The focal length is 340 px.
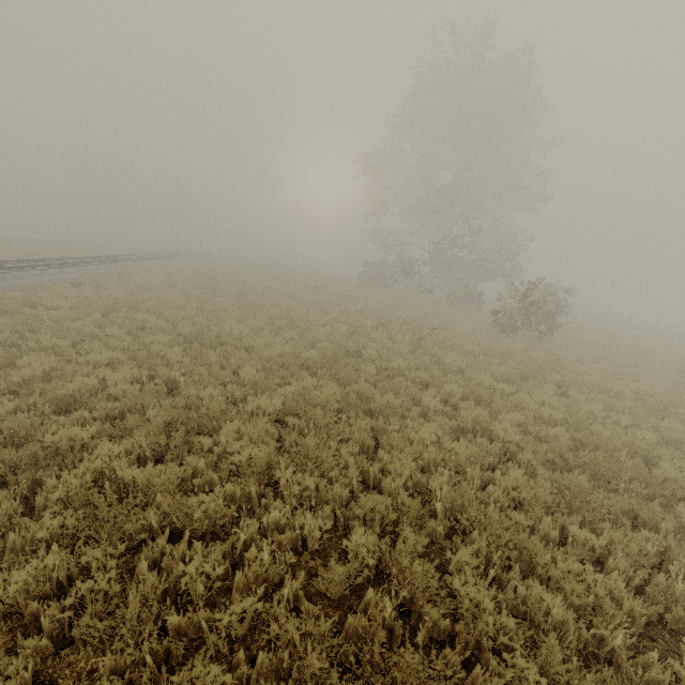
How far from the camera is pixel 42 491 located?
168 inches

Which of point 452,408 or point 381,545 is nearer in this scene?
point 381,545

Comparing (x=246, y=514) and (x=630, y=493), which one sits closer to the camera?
(x=246, y=514)

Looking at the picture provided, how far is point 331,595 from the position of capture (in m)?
3.57

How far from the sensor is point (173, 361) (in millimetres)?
8266

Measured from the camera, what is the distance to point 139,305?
14.1 meters

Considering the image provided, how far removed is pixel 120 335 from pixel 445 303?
2307 centimetres

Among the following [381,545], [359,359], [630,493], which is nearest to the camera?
[381,545]

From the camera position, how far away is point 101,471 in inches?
185

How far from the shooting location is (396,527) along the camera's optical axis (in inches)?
181

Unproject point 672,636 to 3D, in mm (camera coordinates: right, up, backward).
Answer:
(3585, -3190, -3719)

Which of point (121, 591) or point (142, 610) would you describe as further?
point (121, 591)

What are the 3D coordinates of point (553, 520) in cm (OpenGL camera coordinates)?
(301, -254, -488)

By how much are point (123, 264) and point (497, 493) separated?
77.0 ft

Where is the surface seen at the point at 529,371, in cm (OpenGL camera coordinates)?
(597, -94, -1095)

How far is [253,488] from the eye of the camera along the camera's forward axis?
454 cm

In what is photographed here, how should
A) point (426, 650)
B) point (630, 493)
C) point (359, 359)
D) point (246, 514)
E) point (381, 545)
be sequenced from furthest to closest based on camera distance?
point (359, 359) > point (630, 493) > point (246, 514) > point (381, 545) > point (426, 650)

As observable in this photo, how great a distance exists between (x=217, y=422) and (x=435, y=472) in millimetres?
3884

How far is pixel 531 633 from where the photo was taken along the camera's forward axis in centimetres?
332

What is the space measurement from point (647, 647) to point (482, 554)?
1.71 metres

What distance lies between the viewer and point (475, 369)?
10.2 m

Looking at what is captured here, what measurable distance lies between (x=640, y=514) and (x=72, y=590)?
7.40m
